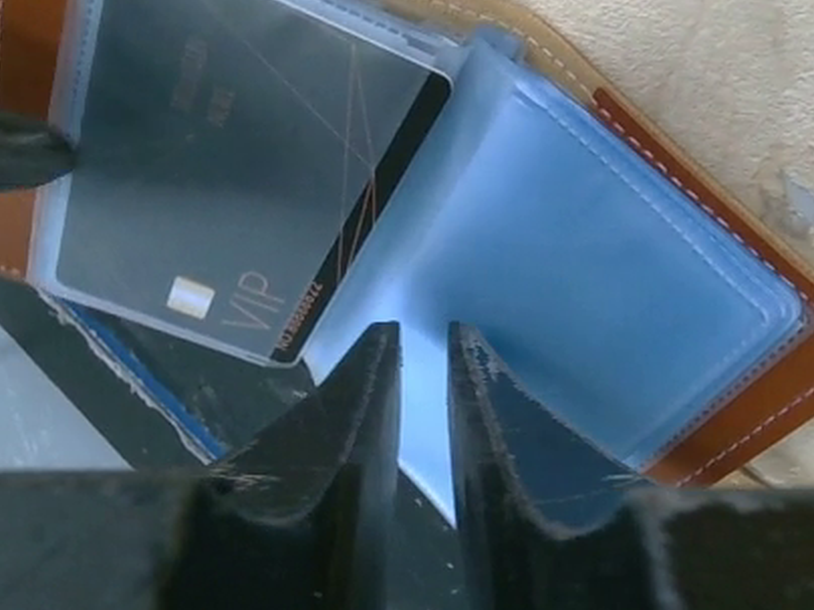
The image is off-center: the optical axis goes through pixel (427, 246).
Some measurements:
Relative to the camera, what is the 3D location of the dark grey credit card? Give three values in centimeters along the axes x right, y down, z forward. (-2.9, -1.9, 13.3)
